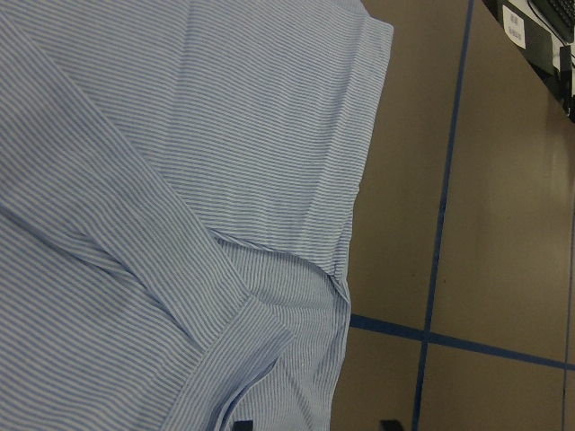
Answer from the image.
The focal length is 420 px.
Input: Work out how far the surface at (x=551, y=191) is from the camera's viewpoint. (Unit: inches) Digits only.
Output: 24.4
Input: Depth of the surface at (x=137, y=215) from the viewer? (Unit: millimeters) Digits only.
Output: 215
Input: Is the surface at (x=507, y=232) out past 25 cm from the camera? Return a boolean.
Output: true
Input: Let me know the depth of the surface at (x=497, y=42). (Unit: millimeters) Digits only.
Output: 521
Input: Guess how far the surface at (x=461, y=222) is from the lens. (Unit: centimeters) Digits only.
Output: 44.0
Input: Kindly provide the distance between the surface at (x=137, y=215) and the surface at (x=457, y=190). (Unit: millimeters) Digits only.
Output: 339
